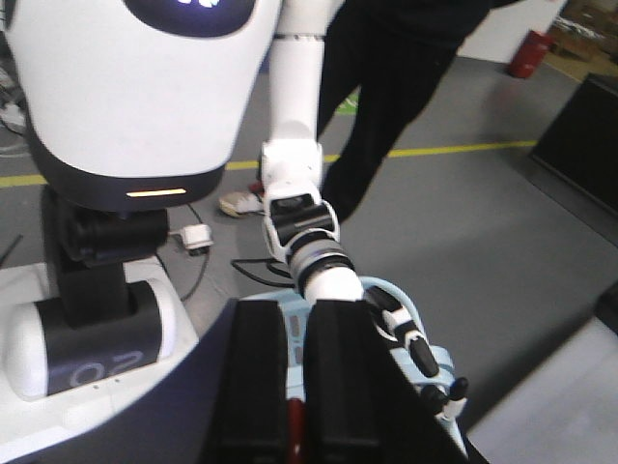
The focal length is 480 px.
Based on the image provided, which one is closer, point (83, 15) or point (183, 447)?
point (183, 447)

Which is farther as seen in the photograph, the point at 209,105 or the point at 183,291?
the point at 183,291

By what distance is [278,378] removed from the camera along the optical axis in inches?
3.52

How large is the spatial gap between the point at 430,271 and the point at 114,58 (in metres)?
1.90

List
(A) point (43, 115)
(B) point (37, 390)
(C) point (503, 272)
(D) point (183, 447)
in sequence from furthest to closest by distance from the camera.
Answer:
(C) point (503, 272) > (B) point (37, 390) > (A) point (43, 115) > (D) point (183, 447)

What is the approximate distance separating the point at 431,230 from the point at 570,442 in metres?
1.59

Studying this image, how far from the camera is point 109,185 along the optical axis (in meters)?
0.60

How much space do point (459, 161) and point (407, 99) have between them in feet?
6.99

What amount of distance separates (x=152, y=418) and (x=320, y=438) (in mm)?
28

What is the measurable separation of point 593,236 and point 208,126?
308.3 centimetres

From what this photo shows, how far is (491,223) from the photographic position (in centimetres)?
271.4

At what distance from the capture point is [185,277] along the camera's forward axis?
1.67 m

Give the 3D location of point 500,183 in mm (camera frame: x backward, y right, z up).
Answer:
(-3199, 1369, 186)

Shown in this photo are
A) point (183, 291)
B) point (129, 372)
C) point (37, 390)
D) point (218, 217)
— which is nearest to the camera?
point (37, 390)

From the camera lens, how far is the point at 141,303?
0.97 meters

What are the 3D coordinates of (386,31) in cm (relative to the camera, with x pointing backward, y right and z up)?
(-119.0, 22.5, 44.8)

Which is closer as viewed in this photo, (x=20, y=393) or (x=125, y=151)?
(x=125, y=151)

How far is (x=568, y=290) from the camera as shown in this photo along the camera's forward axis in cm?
241.2

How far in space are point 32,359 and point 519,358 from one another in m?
1.75

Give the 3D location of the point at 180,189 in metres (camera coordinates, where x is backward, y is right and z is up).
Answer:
(-0.657, -0.161, 0.029)

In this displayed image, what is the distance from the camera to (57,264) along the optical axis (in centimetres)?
93.0

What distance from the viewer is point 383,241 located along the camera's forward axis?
2.25 m

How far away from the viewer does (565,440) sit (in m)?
0.92
